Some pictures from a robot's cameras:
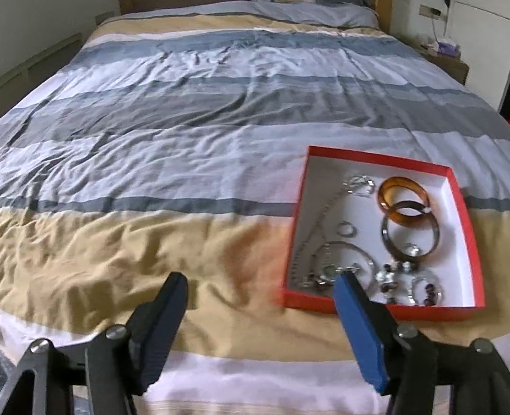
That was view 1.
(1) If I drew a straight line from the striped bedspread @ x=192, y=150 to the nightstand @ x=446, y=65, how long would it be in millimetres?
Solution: 1768
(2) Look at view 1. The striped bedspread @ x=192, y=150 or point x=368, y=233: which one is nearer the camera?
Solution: point x=368, y=233
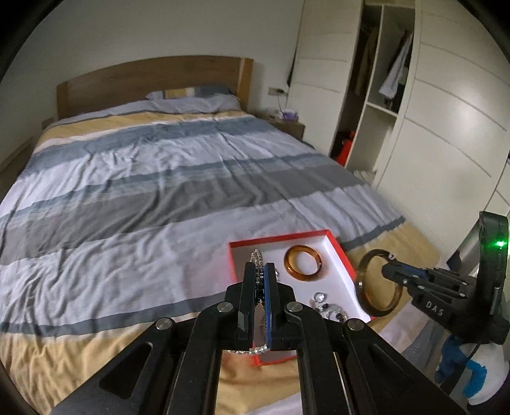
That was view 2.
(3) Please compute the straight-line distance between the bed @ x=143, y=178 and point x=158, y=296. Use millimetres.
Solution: 397
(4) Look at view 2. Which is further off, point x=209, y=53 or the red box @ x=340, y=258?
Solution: point x=209, y=53
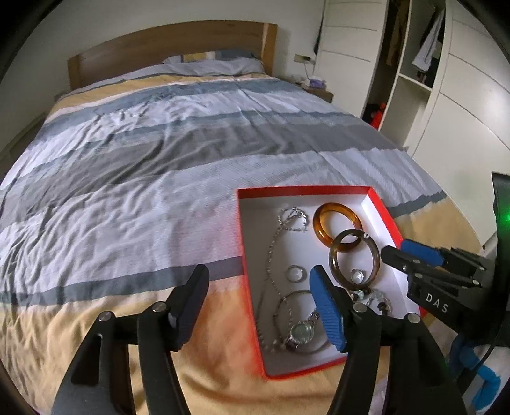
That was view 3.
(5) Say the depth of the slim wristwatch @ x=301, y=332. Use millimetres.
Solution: 161
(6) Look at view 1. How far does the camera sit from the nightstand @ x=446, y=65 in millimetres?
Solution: 1303
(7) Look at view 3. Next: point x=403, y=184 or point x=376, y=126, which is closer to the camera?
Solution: point x=403, y=184
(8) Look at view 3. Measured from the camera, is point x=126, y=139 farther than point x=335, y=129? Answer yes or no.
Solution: no
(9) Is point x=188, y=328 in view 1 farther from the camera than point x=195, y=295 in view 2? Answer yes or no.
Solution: no
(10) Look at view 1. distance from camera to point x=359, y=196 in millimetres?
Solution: 343
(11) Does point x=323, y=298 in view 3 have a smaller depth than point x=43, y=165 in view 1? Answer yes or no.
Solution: yes
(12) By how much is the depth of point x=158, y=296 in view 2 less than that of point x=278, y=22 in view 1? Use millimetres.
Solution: 962
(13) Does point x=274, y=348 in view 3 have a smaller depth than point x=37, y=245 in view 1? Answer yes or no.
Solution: yes
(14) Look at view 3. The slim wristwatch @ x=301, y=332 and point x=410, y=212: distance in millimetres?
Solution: 297
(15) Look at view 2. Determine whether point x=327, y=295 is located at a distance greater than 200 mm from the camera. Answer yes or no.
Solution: yes
